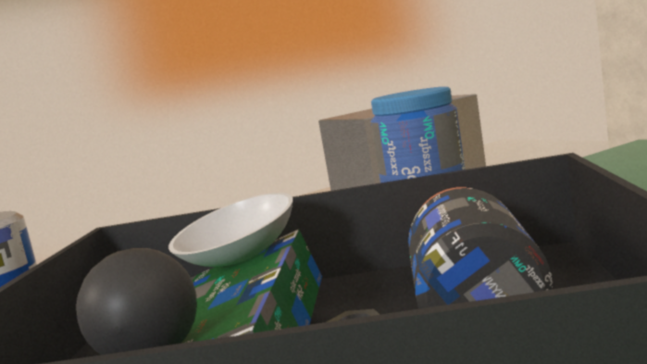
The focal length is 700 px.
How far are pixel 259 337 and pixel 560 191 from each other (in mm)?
352

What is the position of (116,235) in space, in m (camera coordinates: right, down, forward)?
(-0.173, 0.045, 0.591)

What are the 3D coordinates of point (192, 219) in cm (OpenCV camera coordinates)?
(-10.9, 3.1, 58.3)

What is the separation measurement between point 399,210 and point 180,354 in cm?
30.9

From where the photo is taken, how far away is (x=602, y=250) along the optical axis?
19.19 inches

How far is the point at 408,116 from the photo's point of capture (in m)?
0.604

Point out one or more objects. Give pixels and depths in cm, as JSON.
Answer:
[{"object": "jar", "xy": [472, 251], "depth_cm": 37.5}, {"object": "ball", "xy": [136, 302], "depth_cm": 32.1}, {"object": "bowl", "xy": [233, 228], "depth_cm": 53.2}]

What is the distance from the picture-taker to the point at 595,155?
90.7 centimetres

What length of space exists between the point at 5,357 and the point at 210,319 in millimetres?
146

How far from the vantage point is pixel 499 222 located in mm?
381

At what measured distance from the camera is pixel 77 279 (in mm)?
535

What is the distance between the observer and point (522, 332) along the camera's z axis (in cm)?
27.3

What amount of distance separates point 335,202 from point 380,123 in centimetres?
9.3

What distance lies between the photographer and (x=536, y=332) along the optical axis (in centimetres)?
27.3

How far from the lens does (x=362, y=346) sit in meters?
0.280
